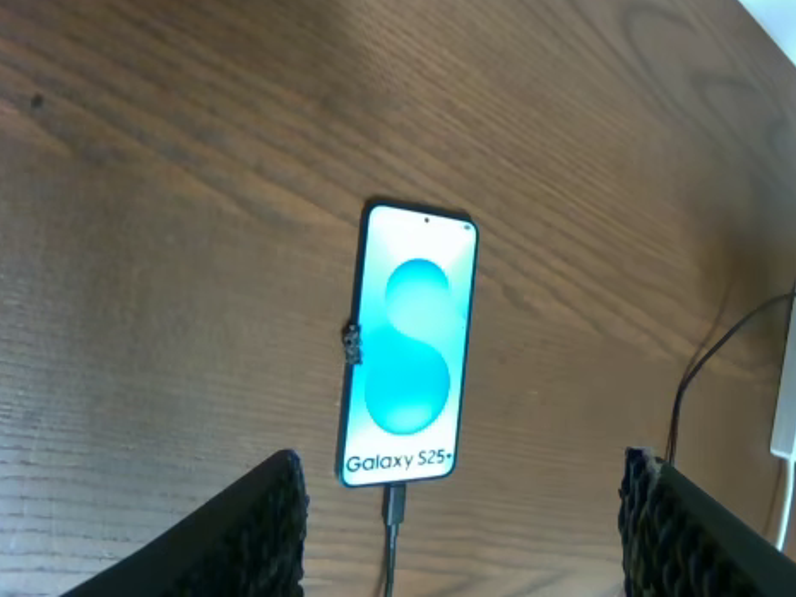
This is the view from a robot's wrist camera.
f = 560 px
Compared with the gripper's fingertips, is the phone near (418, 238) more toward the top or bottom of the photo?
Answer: The phone near (418, 238) is closer to the top edge than the gripper's fingertips.
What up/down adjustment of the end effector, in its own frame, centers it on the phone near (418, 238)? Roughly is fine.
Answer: Shift 4 centimetres down.
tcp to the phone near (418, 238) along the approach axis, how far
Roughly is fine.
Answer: The phone near (418, 238): 23 centimetres.
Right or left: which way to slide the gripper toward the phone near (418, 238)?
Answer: Looks like left.
